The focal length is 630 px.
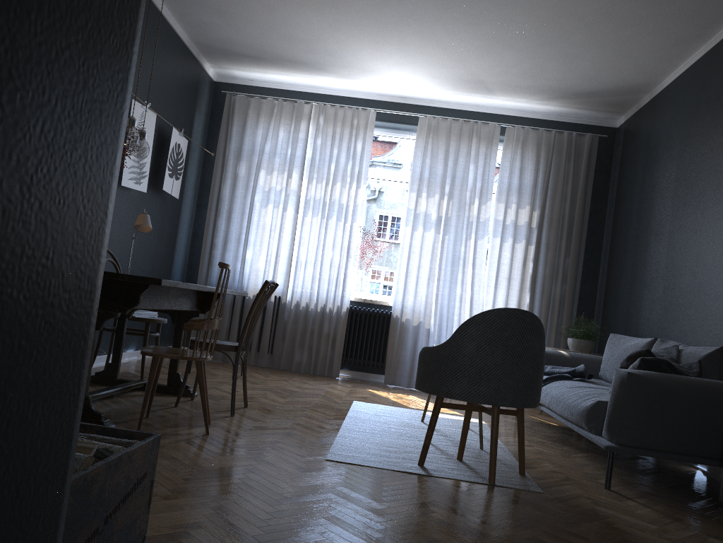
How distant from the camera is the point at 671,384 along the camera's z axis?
3019mm

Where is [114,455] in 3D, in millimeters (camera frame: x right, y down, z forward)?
(-527, 370, 1334)

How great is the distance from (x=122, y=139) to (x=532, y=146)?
5883 mm

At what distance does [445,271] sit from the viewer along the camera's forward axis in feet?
20.7

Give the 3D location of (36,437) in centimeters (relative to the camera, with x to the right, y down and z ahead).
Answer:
(-45, 22, 87)

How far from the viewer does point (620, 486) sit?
125 inches

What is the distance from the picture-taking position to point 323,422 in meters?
3.82

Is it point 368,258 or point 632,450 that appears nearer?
point 632,450

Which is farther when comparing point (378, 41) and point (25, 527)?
point (378, 41)

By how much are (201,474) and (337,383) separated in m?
3.52

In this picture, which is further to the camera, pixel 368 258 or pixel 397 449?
pixel 368 258

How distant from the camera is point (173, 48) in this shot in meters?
5.58

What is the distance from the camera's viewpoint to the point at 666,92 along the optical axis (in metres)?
5.31

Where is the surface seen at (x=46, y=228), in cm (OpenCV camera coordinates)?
(-42, -7, 83)

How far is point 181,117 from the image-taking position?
5.99m

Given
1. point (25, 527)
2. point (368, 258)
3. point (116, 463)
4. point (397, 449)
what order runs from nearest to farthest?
point (25, 527)
point (116, 463)
point (397, 449)
point (368, 258)

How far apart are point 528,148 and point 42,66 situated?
19.8 feet

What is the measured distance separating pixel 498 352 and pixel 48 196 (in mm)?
2329

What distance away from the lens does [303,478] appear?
2.54m

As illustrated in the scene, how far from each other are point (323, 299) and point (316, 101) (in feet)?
6.98

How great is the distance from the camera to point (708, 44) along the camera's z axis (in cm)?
460

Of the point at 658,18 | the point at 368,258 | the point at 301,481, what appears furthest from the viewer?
the point at 368,258

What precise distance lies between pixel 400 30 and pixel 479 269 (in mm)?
2421
